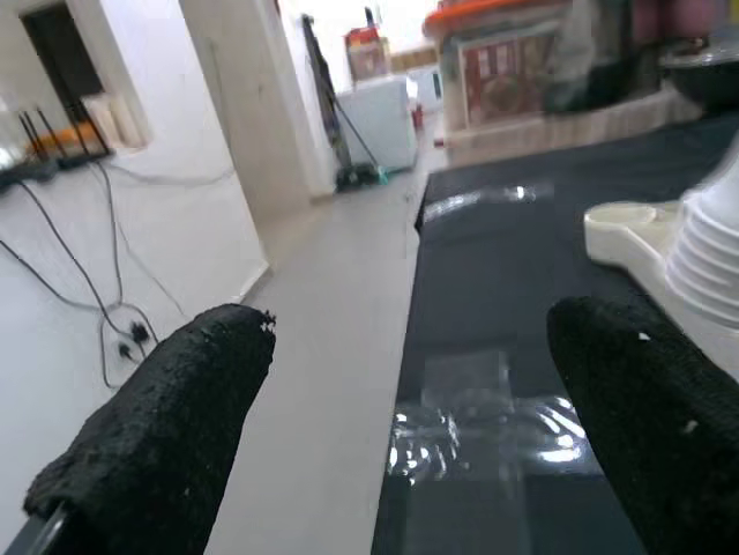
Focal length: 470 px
> How far from the camera would you say the point at (x=693, y=485) is? Roughly is fine.
It's about 6cm away.
> is the point at (x=681, y=290) behind the point at (x=590, y=76) depth-wise
no
> Camera-to-point at (x=497, y=49) range? Roughly is fine.
It's roughly 105cm from the lens.
> From where this photo was taken, how far away is the point at (x=654, y=468)? Roughly is fine.
About 7cm.
